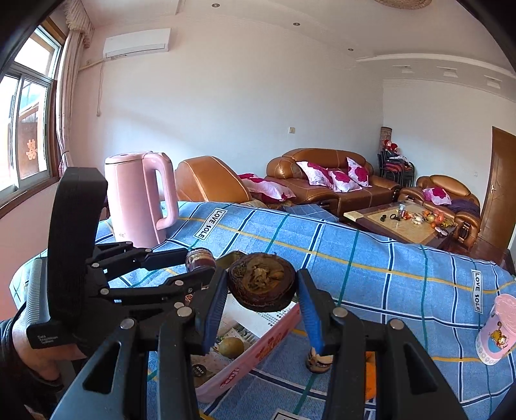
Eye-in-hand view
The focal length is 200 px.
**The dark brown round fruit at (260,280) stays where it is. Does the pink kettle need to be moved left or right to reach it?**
right

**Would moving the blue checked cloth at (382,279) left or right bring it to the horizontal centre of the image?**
left

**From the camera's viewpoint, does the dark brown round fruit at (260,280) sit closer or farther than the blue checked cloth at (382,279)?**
closer

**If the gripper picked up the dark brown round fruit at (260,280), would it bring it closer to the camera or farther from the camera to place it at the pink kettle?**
farther

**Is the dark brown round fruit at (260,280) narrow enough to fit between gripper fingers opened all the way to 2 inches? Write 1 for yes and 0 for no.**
1

